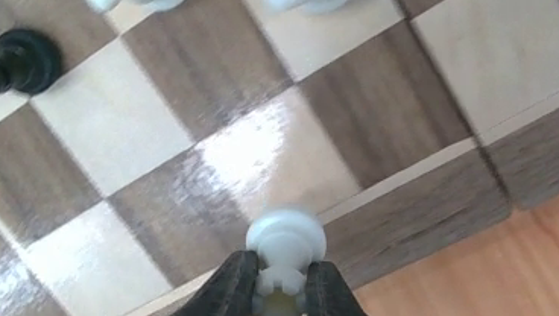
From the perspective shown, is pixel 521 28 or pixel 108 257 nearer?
pixel 521 28

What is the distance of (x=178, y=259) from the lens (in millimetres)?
174

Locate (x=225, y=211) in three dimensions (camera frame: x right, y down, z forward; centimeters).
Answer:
(-1.4, 1.4, 16.6)

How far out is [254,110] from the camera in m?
0.16

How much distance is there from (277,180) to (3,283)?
0.09 m

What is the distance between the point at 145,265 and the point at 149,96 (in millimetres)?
47

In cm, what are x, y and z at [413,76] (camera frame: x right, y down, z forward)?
(3.0, -1.8, 14.7)

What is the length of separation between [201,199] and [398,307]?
2.91 inches

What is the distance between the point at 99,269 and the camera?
0.586 feet

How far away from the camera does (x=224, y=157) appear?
0.528 feet

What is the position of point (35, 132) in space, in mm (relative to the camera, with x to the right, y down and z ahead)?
(-61, -6, 167)

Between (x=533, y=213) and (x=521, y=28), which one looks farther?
(x=533, y=213)

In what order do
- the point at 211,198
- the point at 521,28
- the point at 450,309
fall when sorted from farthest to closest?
the point at 450,309 > the point at 211,198 > the point at 521,28

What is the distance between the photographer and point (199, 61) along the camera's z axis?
0.15 meters

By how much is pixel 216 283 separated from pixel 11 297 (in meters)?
0.10

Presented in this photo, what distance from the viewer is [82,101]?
16.2 centimetres

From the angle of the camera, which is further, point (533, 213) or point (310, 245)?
point (533, 213)

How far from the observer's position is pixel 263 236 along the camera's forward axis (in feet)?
0.48

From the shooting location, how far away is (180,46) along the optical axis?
0.503 feet

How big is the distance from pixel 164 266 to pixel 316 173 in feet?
0.16

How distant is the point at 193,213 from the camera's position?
6.61 inches

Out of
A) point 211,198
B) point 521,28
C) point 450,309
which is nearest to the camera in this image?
point 521,28
